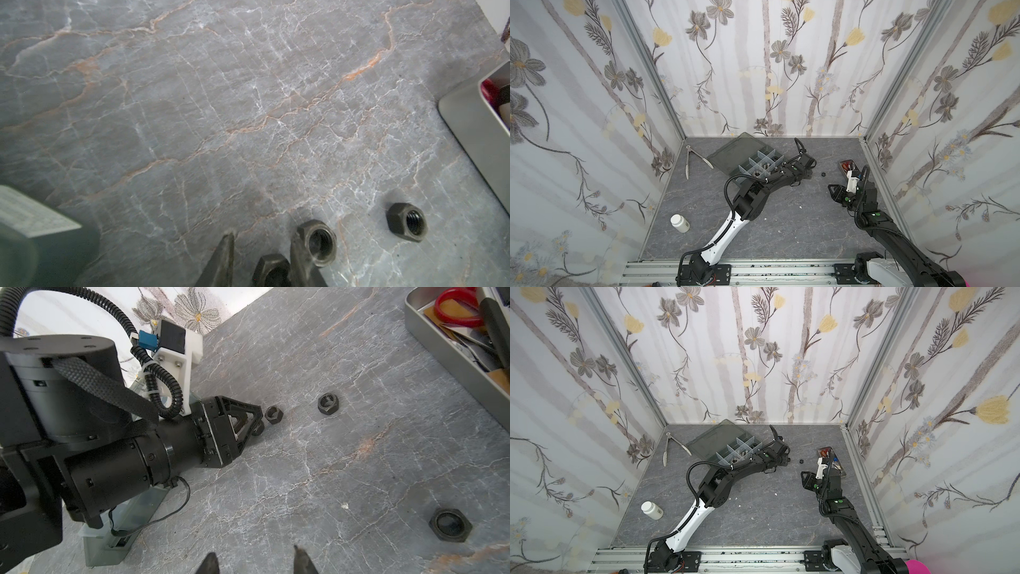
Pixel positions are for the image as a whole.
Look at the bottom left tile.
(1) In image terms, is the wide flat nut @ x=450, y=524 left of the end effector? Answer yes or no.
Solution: no
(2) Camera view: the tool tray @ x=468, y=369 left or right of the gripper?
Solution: right
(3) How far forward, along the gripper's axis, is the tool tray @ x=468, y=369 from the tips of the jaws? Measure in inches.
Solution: 4.3 in
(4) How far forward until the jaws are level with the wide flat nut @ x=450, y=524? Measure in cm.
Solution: 5.1 cm
